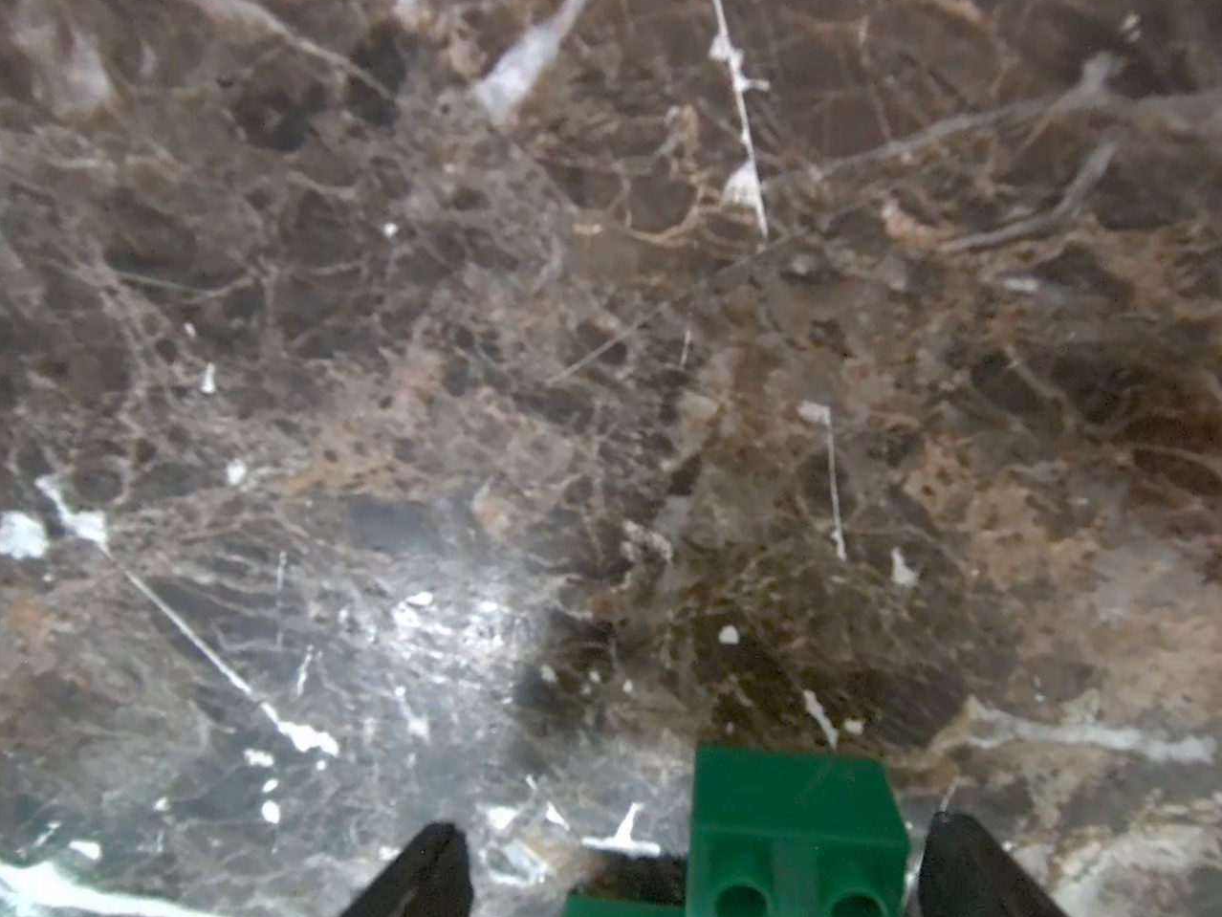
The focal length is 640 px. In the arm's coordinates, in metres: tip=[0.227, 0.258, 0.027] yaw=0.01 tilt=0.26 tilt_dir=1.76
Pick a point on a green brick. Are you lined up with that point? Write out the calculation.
Green brick: pixel (794, 827)
Going straight down, the gripper lands at: (703, 854)
Gap right in the image: about 0.013 m
Gap up in the image: about 0.005 m
Image right, in the arm's axes = (cos(yaw), sin(yaw)) = (cos(0.01), sin(0.01)) = (1.000, 0.010)
Image up, in the arm's axes = (-sin(yaw), cos(yaw)) = (-0.010, 1.000)
Move = gap right * image right + gap up * image up = 0.013 * (1.000, 0.010) + 0.005 * (-0.010, 1.000) = (0.013, 0.005) m
Goal = tip + move = (0.227, 0.258) + (0.013, 0.005) = (0.240, 0.263) m
Length of the move = sqrt(0.013^2 + 0.005^2) = 0.014 m
Lined up (within 0.02 m)? 0.014 < 0.02, so yes
